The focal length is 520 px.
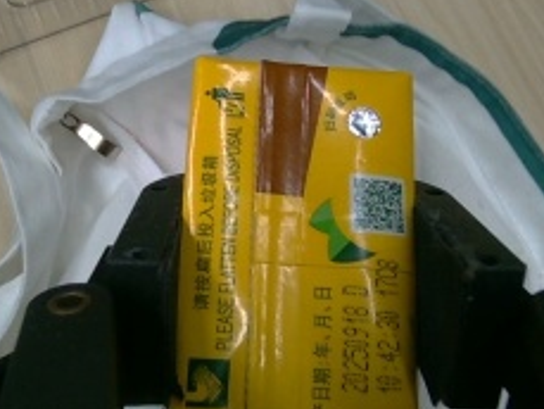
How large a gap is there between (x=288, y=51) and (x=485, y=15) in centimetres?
14.9

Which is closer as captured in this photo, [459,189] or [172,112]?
[459,189]

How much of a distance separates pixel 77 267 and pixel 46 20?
0.144 m

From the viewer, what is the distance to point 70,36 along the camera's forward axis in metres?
0.275

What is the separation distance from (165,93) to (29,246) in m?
0.102

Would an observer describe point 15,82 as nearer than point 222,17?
Yes

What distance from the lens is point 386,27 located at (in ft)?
0.730

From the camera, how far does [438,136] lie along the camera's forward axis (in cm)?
24.0

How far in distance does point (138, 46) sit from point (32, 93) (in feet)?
0.232

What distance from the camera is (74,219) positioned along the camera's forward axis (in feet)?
0.789

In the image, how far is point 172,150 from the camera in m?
0.252

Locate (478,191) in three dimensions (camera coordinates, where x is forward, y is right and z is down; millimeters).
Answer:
(228, 88, -6)

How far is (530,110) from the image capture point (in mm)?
310

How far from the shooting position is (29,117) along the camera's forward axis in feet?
0.877

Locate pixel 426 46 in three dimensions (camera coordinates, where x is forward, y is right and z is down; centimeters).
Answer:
(22.7, 6.7, -6.9)

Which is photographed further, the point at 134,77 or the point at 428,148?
the point at 428,148

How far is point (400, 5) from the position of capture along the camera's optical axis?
30.8 centimetres

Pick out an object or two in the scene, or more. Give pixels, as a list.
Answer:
- yellow drink carton (295, 248)
